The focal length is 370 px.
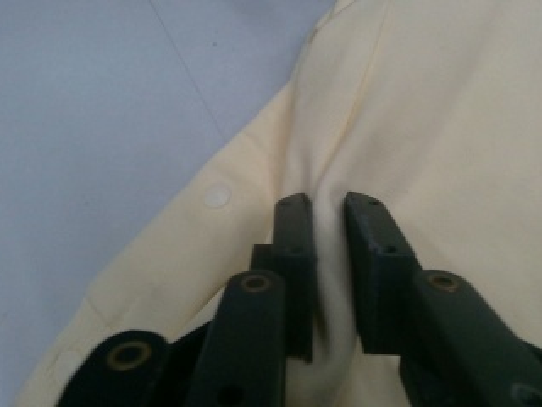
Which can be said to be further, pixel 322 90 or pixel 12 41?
pixel 12 41

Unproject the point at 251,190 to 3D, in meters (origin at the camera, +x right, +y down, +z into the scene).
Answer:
(-0.006, -0.004, 0.116)

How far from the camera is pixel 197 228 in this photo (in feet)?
0.363

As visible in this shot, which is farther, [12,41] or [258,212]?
[12,41]

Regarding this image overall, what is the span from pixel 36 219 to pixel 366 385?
129mm

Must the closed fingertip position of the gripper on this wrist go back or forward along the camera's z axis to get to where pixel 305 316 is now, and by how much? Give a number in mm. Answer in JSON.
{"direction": "back", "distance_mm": 35}

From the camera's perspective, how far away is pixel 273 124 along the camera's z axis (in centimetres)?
13.2

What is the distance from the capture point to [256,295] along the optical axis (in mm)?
66

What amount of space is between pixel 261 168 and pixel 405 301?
6.6cm

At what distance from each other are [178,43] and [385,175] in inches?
4.40

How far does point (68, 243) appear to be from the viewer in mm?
137

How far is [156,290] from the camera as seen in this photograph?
0.101 metres

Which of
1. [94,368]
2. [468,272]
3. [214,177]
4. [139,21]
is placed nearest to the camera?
[94,368]

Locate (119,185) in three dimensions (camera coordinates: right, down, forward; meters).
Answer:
(-0.057, -0.007, 0.143)

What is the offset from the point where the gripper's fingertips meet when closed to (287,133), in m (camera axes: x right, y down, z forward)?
(-0.010, -0.031, 0.018)

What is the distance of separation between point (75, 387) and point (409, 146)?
0.358 ft

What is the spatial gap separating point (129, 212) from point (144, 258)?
0.117ft

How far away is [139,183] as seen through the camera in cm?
14.3

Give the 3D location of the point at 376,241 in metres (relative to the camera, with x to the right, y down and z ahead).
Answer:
(0.022, 0.008, 0.076)

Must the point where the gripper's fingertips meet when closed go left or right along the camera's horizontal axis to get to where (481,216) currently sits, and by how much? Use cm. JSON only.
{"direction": "right", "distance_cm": 4.9}

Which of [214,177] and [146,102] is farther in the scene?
[146,102]

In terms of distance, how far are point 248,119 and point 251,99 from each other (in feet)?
0.034

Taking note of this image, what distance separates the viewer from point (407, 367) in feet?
0.239

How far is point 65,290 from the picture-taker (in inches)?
5.16

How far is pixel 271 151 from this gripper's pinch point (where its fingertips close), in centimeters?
3.2

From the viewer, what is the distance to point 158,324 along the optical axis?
9.6 cm

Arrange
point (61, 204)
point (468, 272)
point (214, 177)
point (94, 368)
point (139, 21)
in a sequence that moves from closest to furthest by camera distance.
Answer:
point (94, 368) < point (468, 272) < point (214, 177) < point (61, 204) < point (139, 21)
